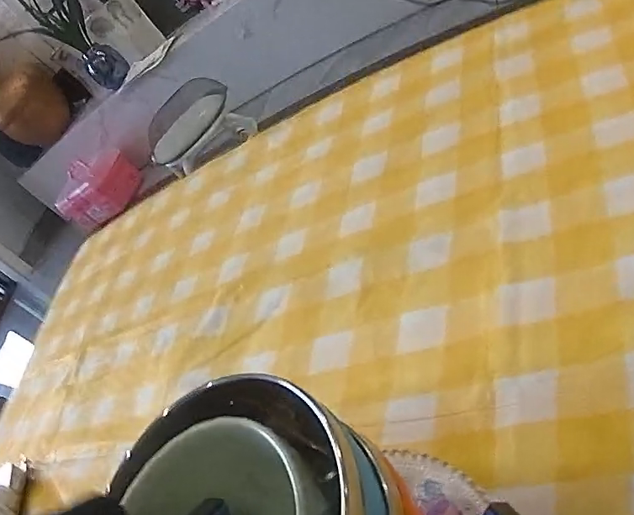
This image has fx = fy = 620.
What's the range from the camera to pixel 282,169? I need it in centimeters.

Around 56.8cm.

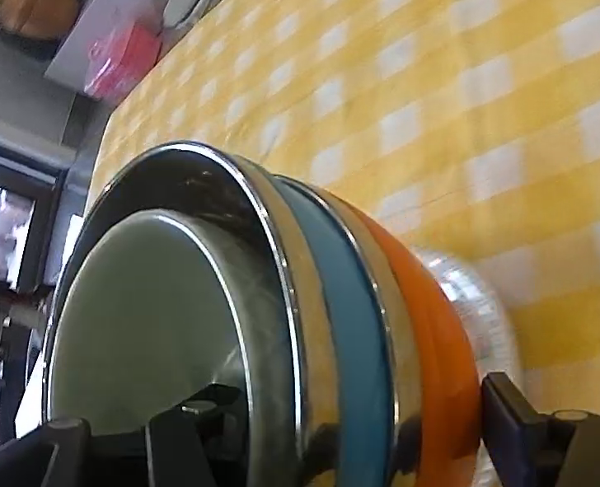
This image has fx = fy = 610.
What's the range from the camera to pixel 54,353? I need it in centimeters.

Around 16.8cm.

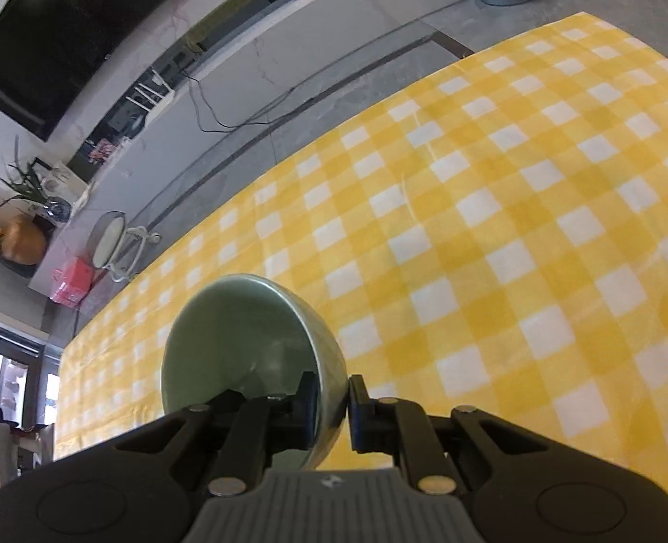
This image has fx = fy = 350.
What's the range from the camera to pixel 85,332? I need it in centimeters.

Around 57.2cm.

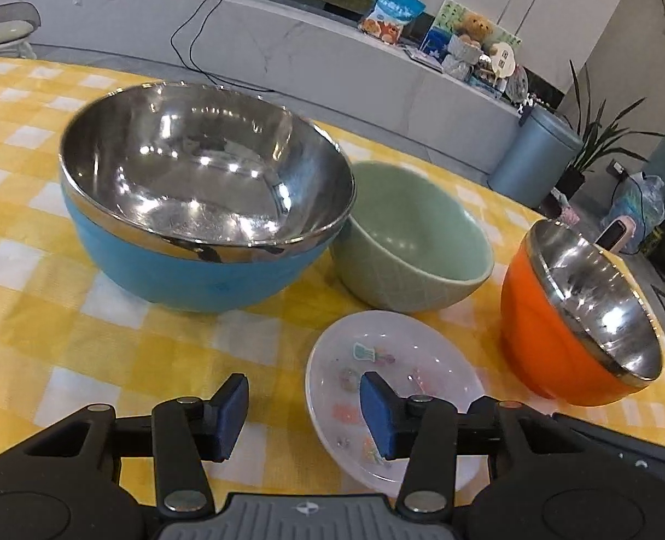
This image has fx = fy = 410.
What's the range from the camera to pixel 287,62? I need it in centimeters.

Around 134.1cm.

